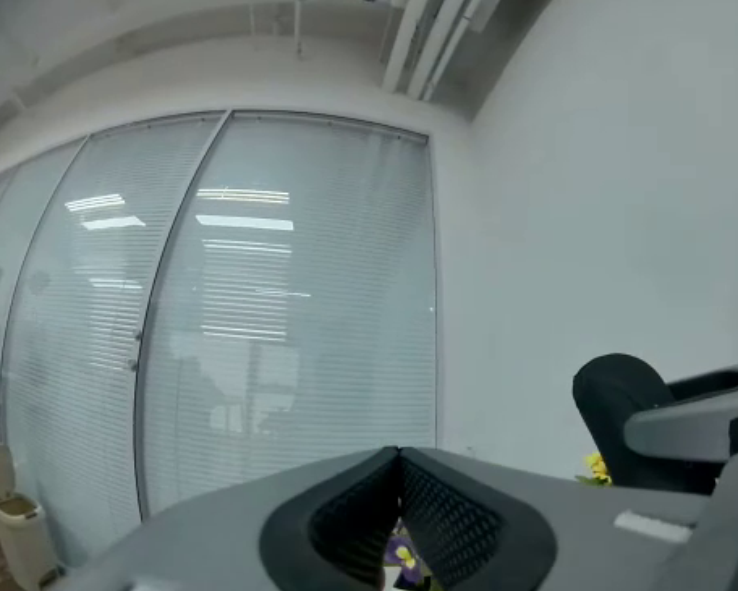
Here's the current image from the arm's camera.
(1) Estimate how far point <567, 174> lies from point <222, 416> in the physical scene. (Unit: inches) Just the number.
Solution: 53.7
(2) What's the z-distance of point <222, 416> from the camera? (Unit: inches) Just the number.
Solution: 26.4
(3) how far is it point <356, 344> to point <541, 344>
(Unit: inches) Just the number.
Solution: 24.3
